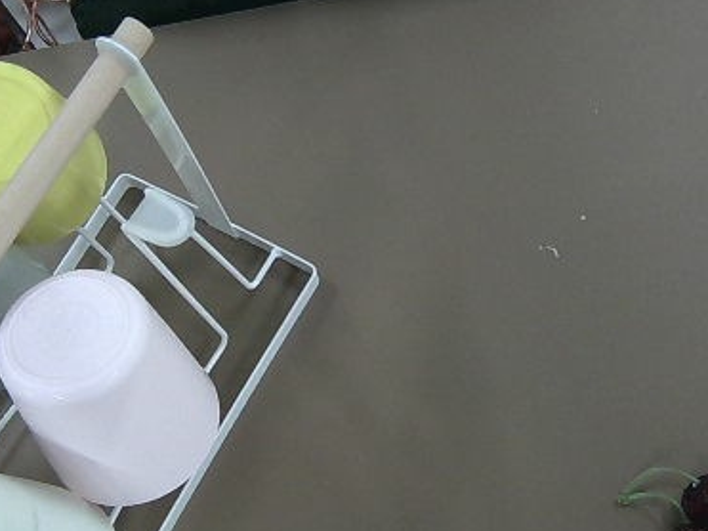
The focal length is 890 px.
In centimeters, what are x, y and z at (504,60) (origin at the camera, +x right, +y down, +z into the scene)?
(8.7, -11.9, 52.2)

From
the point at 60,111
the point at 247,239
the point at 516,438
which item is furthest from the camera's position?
the point at 247,239

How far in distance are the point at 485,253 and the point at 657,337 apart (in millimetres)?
98

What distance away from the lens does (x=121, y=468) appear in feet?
1.097

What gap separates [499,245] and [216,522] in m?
0.206

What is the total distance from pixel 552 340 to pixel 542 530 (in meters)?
0.095

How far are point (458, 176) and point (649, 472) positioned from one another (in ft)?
0.607

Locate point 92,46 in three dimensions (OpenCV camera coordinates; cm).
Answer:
(-16.1, -13.4, 55.0)

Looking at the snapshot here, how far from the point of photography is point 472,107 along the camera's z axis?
20.16 inches

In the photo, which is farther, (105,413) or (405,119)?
(405,119)

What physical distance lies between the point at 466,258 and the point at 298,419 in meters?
0.124

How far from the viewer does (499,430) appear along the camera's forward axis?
1.451 feet

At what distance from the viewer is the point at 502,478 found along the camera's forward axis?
0.433 meters

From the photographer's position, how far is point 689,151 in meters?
0.492

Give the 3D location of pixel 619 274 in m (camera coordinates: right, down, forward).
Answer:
(0.139, 0.005, 0.469)

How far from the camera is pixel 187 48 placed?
0.542m

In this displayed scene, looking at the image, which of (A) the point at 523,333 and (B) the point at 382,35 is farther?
(B) the point at 382,35

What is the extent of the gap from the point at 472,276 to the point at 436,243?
0.088 feet

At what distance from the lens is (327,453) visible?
0.444 metres

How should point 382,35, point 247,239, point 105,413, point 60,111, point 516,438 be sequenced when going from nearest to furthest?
point 105,413, point 60,111, point 516,438, point 247,239, point 382,35

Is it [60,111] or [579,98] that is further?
[579,98]

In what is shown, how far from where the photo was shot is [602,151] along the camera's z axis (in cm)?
49.6

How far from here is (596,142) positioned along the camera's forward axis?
1.634ft
